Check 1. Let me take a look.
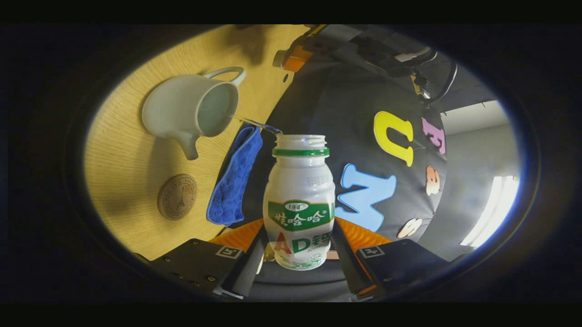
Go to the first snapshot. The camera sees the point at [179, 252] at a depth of 62 millimeters.
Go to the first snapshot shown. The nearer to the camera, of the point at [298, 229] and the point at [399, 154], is the point at [298, 229].
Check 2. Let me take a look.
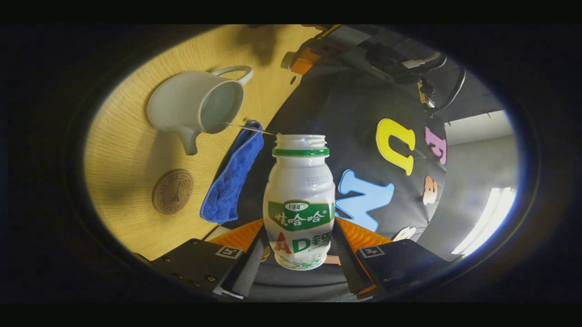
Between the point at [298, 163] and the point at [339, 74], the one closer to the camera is the point at [298, 163].
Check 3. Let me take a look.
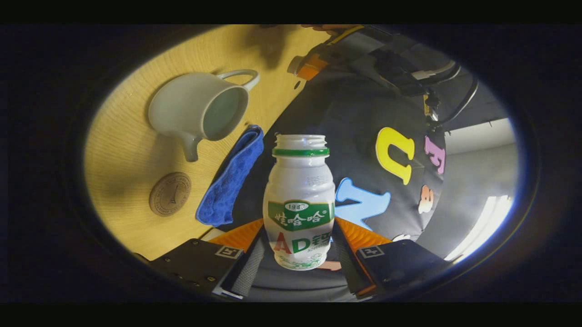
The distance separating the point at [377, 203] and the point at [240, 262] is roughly 697 millimeters.
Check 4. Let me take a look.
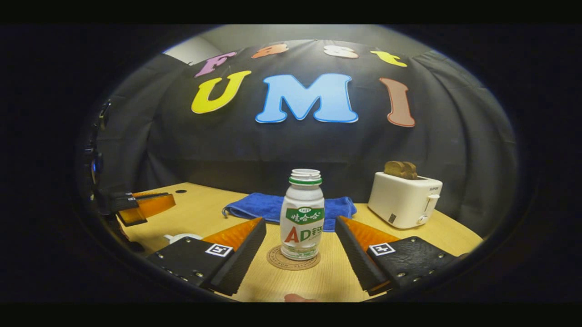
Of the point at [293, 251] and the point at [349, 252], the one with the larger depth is the point at [293, 251].
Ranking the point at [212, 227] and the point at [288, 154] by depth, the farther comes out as the point at [288, 154].
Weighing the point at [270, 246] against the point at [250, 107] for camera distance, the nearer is the point at [270, 246].
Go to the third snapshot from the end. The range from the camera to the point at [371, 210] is 604 millimeters.
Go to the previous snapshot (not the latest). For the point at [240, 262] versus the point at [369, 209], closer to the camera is the point at [240, 262].
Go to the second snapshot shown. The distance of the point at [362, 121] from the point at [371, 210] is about 481 millimeters.
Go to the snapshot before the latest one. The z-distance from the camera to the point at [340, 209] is 616 millimeters.
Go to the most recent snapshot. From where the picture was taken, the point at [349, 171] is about 498 millimeters away.
